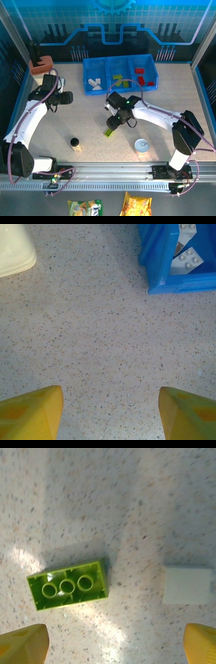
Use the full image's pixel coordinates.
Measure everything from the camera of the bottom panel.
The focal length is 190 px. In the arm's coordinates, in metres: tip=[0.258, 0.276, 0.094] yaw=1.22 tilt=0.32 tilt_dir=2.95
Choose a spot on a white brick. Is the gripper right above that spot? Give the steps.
White brick: at (187, 585)
Going straight down, the gripper lands at: (120, 588)
Offset right in the picture: about 0.057 m
Offset up in the picture: about 0.007 m
Picture right, in the arm's axes = (cos(yaw), sin(yaw)) = (cos(1.22), sin(1.22)) = (0.344, 0.939)
Picture up, in the arm's axes = (-sin(yaw), cos(yaw)) = (-0.939, 0.344)
Move = offset right * picture right + offset up * picture up = 0.057 * (0.344, 0.939) + 0.007 * (-0.939, 0.344) = (0.013, 0.056) m
Goal = tip + move = (0.258, 0.276) + (0.013, 0.056) = (0.271, 0.332) m
Length of the move = sqrt(0.013^2 + 0.056^2) = 0.057 m
Lined up (within 0.02 m)? 0.057 >= 0.02, so no
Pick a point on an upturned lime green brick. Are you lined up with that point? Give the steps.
Upturned lime green brick: at (68, 585)
Going straight down, the gripper lands at: (120, 588)
Offset right in the picture: about -0.043 m
Offset up in the picture: about 0.008 m
Picture right, in the arm's axes = (cos(yaw), sin(yaw)) = (cos(1.22), sin(1.22)) = (0.344, 0.939)
Picture up, in the arm's axes = (-sin(yaw), cos(yaw)) = (-0.939, 0.344)
Move = offset right * picture right + offset up * picture up = -0.043 * (0.344, 0.939) + 0.008 * (-0.939, 0.344) = (-0.022, -0.038) m
Goal = tip + move = (0.258, 0.276) + (-0.022, -0.038) = (0.236, 0.238) m
Length of the move = sqrt((-0.022)^2 + (-0.038)^2) = 0.044 m
Lined up (within 0.02 m)? 0.044 >= 0.02, so no
